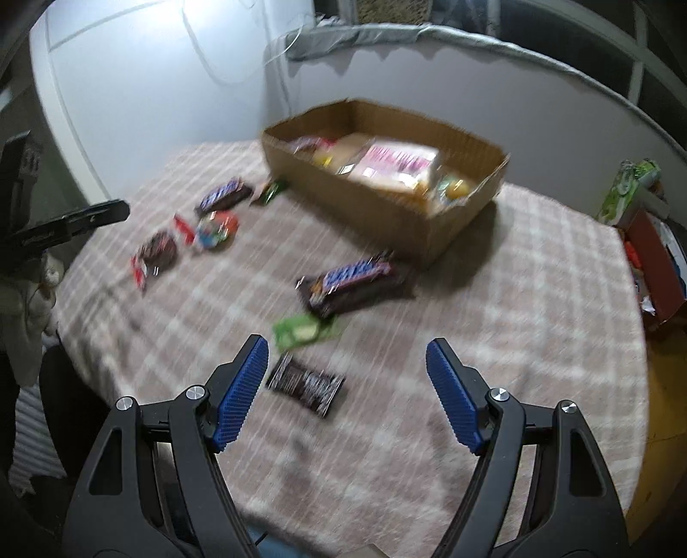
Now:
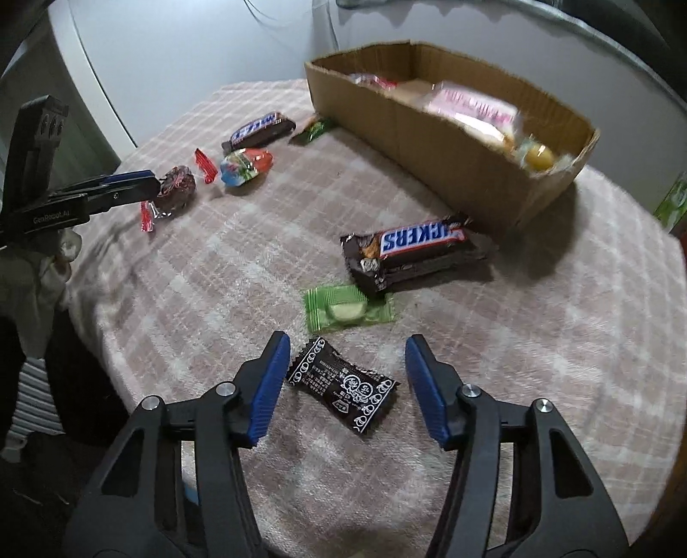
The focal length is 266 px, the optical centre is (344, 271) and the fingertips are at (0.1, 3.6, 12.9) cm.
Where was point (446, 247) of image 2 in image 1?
[371, 279]
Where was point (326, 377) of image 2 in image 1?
[294, 380]
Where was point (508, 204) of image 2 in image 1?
[419, 239]
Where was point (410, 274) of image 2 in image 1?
[348, 301]
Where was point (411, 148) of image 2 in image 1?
[344, 205]
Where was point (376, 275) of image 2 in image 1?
[321, 307]
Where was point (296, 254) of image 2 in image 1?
[265, 296]
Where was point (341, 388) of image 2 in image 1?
[305, 386]
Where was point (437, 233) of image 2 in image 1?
[365, 269]
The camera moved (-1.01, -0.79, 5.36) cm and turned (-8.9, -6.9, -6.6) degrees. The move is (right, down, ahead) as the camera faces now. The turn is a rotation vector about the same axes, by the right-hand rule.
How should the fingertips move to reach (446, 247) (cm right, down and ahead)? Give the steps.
In image 1: (371, 279)
Lens distortion: too large to triangulate
Depth ~ 13.4 cm
Right of the camera ~ 5.4 cm
Down from the camera ~ -1.3 cm
From the fingertips = (right, down, depth) - fingertips = (5.4, -1.3, 13.4) - (0.1, 3.6, 12.9) = (5.3, -4.9, 0.5) cm
Between the fingers? no
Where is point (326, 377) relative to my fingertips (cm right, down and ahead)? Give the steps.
In image 1: (294, 380)
Lens distortion: small
Without the rotation = (294, 380) rotated by (8.9, 6.9, 6.6) degrees = (319, 329)
Parallax in y = 329 - 377 = -48 px
Pixels from centre = 329 - 271 = 58 px
Depth = (focal length * move down - pixels from centre * move ahead) / parallax = (266 * (-0.79) - 58 * 5.36) / (-48) = (-210.14 - 310.88) / (-48) = -521.02 / (-48) = 10.9 cm
Right of the camera ~ -0.8 cm
Down from the camera ~ 4.6 cm
From the fingertips = (right, down, depth) - fingertips = (-0.8, 4.6, 10.9) - (0.1, 3.6, 12.9) = (-0.9, 1.0, -2.0) cm
Between the fingers? yes
